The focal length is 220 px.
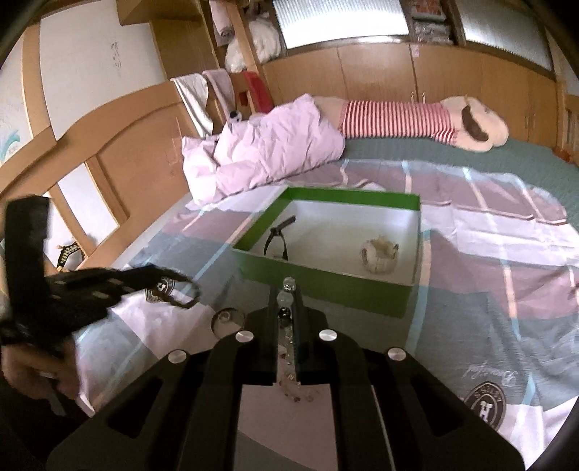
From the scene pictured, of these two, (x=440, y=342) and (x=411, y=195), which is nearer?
(x=440, y=342)

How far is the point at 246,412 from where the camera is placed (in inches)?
8.09

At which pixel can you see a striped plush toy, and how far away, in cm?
[398, 120], 77.1 cm

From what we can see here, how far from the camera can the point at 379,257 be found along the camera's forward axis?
309 mm

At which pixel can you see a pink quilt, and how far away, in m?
[267, 144], 0.655 m

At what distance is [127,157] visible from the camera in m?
0.521

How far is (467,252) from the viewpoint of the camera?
0.293 meters

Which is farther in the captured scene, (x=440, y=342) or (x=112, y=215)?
(x=112, y=215)

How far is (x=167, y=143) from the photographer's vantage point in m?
0.651

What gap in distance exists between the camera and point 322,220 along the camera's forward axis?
1.517ft

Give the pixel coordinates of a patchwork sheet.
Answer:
(488,290)

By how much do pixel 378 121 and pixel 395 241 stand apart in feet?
2.299

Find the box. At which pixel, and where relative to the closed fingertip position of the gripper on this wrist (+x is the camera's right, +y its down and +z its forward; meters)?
(325,279), offset (0.049, 0.018, 0.148)

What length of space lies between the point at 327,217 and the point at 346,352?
40.7 cm

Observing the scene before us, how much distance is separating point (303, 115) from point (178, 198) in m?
0.529

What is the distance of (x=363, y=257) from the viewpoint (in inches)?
13.29

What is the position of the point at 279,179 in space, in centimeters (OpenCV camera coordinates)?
(-2.0, -17.8, 68.0)

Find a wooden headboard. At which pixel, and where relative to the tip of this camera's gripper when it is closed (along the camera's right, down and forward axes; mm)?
[108, 152], offset (-516, -279, 330)

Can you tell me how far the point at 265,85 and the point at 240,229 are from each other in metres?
1.009

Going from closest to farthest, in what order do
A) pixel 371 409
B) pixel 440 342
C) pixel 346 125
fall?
pixel 371 409
pixel 440 342
pixel 346 125

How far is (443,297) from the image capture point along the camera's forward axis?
252 millimetres

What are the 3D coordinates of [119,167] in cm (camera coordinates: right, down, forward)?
(-49.4, -20.4, 50.5)
